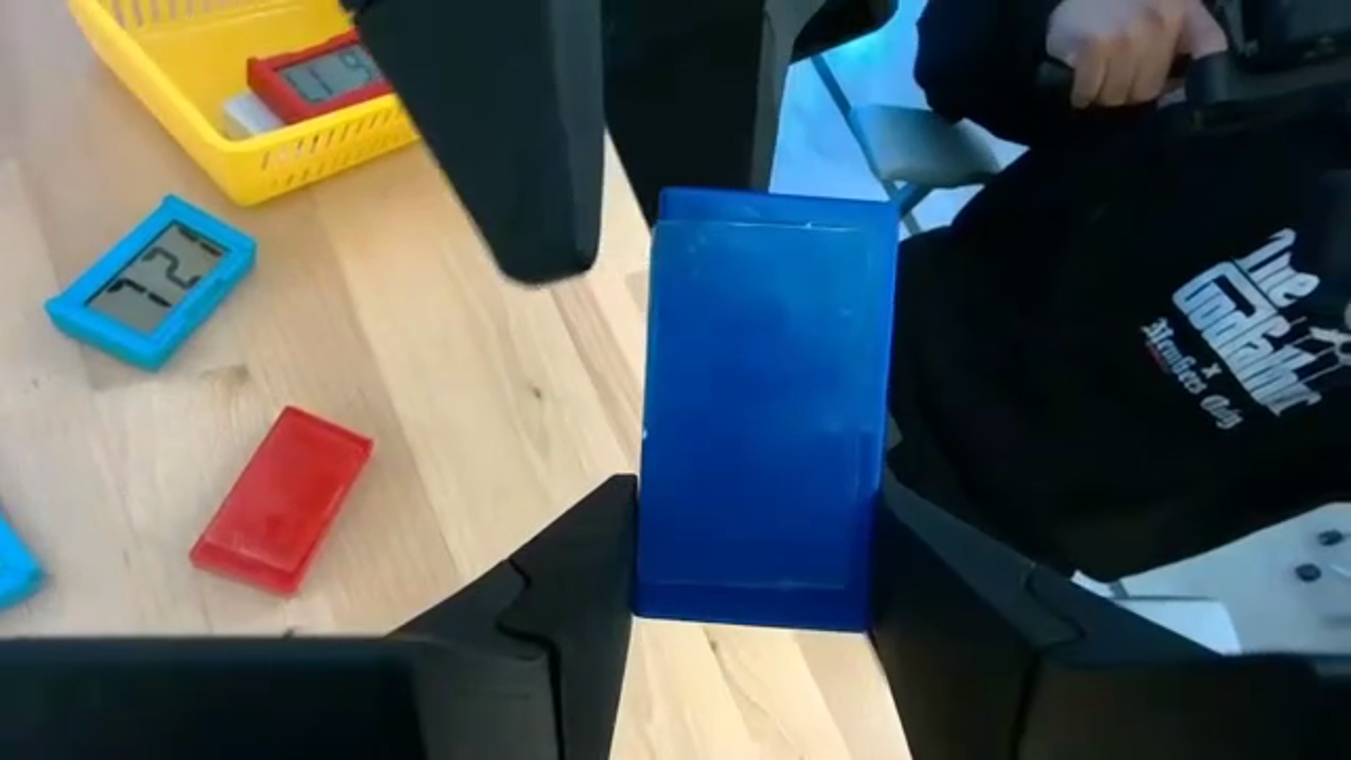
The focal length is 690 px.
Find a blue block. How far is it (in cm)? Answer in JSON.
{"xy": [771, 262], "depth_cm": 9.5}
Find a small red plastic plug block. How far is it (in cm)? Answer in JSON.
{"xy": [256, 547], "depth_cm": 23.2}
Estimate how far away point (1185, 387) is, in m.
0.485
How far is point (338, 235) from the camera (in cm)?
30.8
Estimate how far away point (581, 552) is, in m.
0.077
